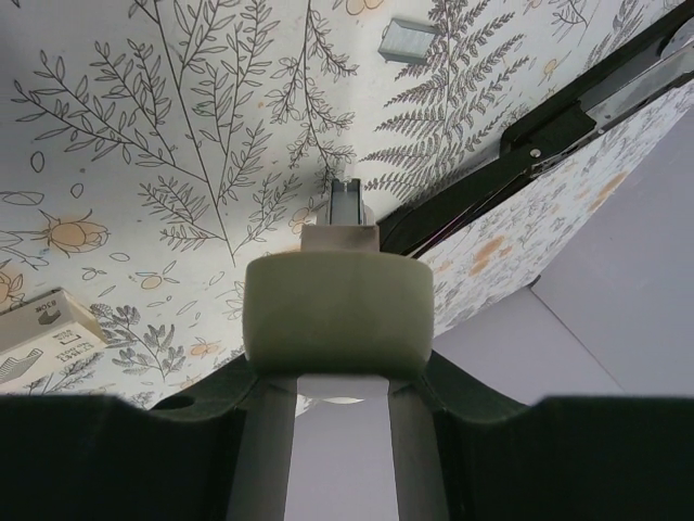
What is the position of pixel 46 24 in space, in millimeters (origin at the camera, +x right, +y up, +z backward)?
(-72, 57, -100)

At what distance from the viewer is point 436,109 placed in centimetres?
20.8

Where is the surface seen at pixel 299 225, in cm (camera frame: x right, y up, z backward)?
(-2.5, 2.1, -22.3)

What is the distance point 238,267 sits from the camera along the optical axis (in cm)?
22.2

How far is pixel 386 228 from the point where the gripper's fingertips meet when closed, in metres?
0.124

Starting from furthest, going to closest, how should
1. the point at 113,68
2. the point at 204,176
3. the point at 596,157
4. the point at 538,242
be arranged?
the point at 538,242, the point at 596,157, the point at 204,176, the point at 113,68

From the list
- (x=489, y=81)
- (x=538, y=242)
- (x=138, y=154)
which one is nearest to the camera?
(x=138, y=154)

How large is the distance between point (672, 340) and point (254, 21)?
68.9 centimetres

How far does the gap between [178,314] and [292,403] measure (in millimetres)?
134

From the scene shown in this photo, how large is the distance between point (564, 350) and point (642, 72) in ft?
1.841

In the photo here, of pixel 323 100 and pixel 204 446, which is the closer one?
pixel 204 446

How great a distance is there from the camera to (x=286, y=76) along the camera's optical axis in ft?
0.483

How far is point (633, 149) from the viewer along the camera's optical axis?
1.455ft

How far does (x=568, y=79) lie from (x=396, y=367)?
0.813ft

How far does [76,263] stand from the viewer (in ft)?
0.530

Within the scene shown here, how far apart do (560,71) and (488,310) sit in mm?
550

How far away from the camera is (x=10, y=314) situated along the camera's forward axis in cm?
16.2

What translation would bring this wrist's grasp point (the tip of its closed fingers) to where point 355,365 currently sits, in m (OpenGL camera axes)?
(0.003, -0.001, 0.063)

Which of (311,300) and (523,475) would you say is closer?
(523,475)

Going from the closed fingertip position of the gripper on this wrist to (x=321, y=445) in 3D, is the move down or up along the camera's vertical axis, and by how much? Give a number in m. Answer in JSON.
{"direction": "down", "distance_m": 0.231}

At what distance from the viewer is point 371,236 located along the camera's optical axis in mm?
123

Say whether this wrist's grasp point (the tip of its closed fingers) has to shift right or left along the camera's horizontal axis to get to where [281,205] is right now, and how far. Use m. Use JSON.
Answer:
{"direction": "left", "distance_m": 0.030}

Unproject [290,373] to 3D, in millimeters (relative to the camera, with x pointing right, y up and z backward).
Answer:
(-12, -22, -88)

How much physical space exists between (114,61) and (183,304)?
13.4cm

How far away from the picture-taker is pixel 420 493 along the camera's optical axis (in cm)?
7.5

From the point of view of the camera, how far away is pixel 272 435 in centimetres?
8.8

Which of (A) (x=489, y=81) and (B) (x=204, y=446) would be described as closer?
(B) (x=204, y=446)
